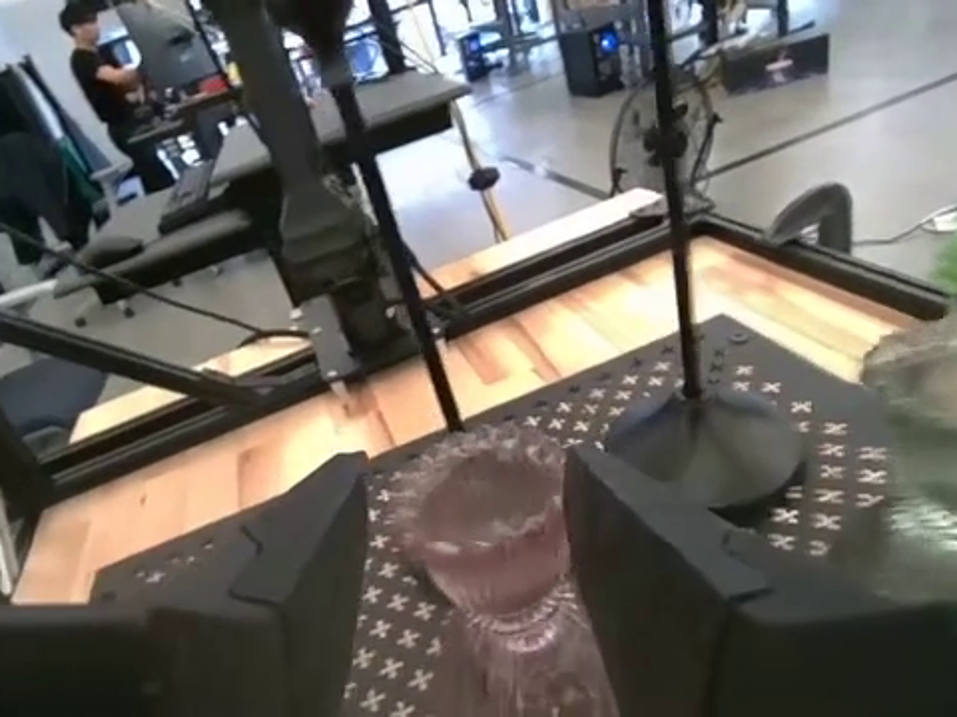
What's the vertical misalignment between the gripper heading and the cup at (481, 536), seen in the wrist cam?
a: down by 2.2cm
b: up by 2.2cm
a
Please estimate how far the cup at (481, 536) lies ahead of the gripper tips along its pointing axis. Give it in cm.
1.3cm
For the cup at (481, 536), what's the left/right correction for the gripper? Give it in cm.
right by 0.3cm
